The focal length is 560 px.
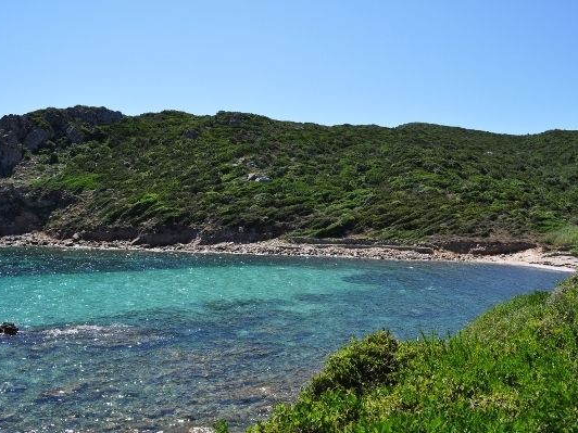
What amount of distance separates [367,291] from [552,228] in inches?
1199

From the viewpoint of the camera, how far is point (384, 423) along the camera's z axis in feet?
20.4

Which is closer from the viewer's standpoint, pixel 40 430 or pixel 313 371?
pixel 40 430

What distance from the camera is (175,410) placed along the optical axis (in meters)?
13.4

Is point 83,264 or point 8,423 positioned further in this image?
point 83,264

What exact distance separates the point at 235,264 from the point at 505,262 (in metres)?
25.1

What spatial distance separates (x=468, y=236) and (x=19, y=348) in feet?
155

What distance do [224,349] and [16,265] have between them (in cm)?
3604

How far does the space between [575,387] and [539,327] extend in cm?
414

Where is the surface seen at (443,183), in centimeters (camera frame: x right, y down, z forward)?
(2036, -428, 7269)

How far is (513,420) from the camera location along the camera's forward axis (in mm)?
6246

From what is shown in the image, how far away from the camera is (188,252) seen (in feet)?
208

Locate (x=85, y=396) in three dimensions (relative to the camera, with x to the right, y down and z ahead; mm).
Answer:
(-5221, 4624, 14318)

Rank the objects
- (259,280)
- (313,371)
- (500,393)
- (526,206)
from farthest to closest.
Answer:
(526,206), (259,280), (313,371), (500,393)

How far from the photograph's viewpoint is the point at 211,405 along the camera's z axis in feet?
45.0

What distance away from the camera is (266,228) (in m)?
67.2

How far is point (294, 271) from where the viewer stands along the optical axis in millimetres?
45279

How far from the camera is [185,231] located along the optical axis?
226ft

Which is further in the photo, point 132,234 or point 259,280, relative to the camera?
point 132,234

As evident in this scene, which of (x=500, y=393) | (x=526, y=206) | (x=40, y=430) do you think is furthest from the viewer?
(x=526, y=206)

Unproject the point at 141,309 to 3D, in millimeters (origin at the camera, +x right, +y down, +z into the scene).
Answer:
(-7322, 4650, 27743)

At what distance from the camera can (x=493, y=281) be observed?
39.5m

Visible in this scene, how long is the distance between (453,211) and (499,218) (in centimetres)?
520
